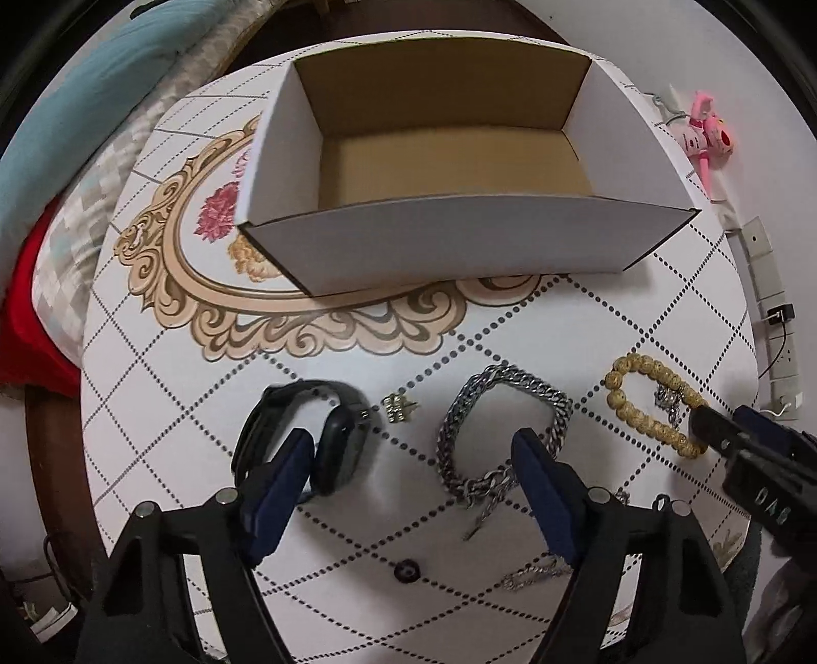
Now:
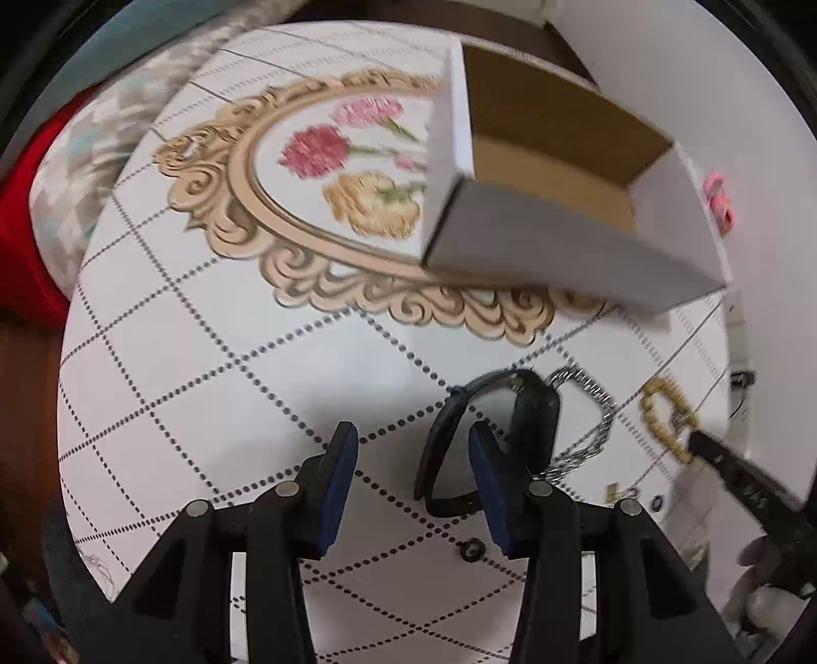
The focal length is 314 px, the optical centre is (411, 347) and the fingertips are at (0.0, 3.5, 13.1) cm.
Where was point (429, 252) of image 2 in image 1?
[301, 285]
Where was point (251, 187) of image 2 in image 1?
[178, 261]
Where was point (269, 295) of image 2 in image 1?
[199, 353]
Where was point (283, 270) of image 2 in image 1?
[205, 330]
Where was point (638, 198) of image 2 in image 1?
[577, 138]
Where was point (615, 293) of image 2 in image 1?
[543, 264]
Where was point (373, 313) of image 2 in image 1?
[273, 353]
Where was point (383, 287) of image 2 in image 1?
[280, 327]
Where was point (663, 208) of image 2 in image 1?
[601, 138]
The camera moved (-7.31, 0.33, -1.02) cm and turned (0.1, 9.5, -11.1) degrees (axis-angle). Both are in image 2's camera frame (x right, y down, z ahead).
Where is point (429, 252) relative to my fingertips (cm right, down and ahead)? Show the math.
Match in image 1: (301, 285)
Lens distortion: small
Corrected for the turn = (301, 285) rotated by (-0.1, -9.5, 11.1) degrees = (254, 254)
Parallax in x = 254 - 429 = -175 px
Pixels from centre = 254 - 411 = -157 px
Depth = (focal length · move right - pixels from centre · move ahead) / parallax = (314 · (-7.31) - (-157) · (-1.02)) / (-175) = (-2295.34 - 160.14) / (-175) = -2455.48 / (-175) = 14.0 cm
Right of the camera = (x - centre x) · depth / focal length = (429 - 411) · 14.0 / 314 = 0.8 cm
Down from the camera = (y - centre y) · depth / focal length = (252 - 347) · 14.0 / 314 = -4.2 cm
From the fingertips = (right, down, depth) - fingertips = (0.8, -4.2, 14.0) - (0.0, 3.5, 13.1) = (0.8, -7.7, 0.9) cm
Between the fingers? no
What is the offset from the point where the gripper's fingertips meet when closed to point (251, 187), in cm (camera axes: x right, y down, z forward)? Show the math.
Match in image 1: (178, 261)
Lens distortion: too large to triangulate
Depth by eye ≈ 14.4 cm
Right of the camera ≈ -9.0 cm
Down from the camera ≈ -9.0 cm
From the fingertips = (right, down, depth) - fingertips = (-9.0, -9.0, 14.4) - (0.0, 3.5, 13.1) = (-9.0, -12.5, 1.3) cm
Between the fingers? no
